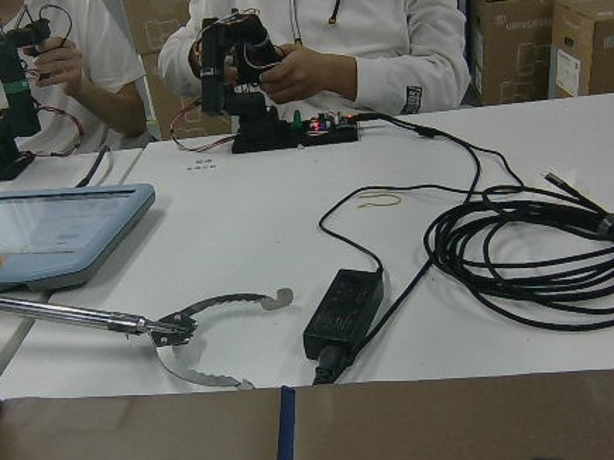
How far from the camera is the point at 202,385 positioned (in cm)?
57.0

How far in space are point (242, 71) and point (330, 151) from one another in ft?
0.733

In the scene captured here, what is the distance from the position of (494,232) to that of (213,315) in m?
0.317

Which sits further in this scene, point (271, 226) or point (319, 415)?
point (271, 226)

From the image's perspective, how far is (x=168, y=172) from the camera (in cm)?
99.5

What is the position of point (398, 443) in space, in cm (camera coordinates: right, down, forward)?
(5.6, 13.1, 40.1)

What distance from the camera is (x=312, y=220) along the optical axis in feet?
2.662

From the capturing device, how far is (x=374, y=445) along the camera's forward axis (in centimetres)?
40.2

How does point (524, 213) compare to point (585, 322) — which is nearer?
point (585, 322)

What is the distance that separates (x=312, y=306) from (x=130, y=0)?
7.699 feet

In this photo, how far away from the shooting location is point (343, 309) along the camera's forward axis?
0.600m

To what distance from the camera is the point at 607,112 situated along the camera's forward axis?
97.6 cm

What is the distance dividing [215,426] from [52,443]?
0.111 metres

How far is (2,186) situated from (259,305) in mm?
582

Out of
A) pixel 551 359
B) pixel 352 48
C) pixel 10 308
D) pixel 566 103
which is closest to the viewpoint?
pixel 551 359

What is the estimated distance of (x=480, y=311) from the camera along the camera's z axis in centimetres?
62.0

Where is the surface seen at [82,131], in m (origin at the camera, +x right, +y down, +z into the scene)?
(-0.476, -0.208, 1.383)

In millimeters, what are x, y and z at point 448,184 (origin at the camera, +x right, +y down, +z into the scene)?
(180, -59, 848)

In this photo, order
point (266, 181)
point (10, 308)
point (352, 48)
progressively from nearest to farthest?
point (10, 308) → point (266, 181) → point (352, 48)

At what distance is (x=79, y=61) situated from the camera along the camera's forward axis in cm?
117.3

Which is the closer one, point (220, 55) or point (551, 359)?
point (551, 359)

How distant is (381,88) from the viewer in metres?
1.210

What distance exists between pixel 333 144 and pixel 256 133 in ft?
0.405
